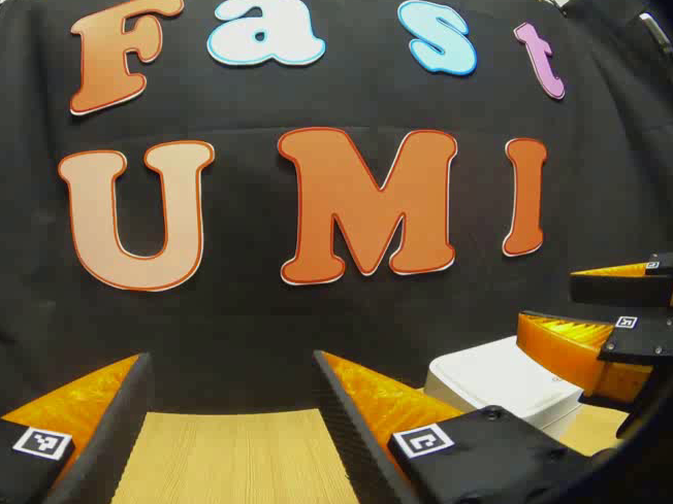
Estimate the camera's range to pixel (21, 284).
The z-distance from the camera to pixel (21, 284) is 424 mm.
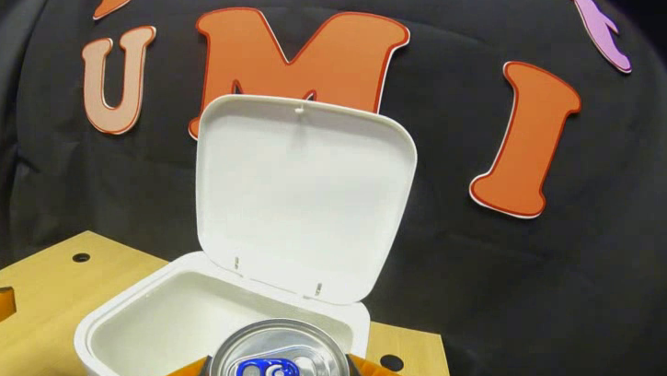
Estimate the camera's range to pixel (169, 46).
The z-distance from the camera to pixel (169, 46) is 424 mm.
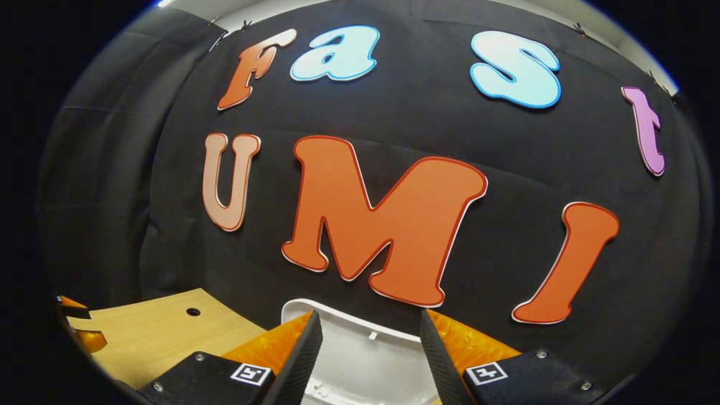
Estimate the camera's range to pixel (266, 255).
The z-distance from the camera to pixel (266, 255) is 473 mm.
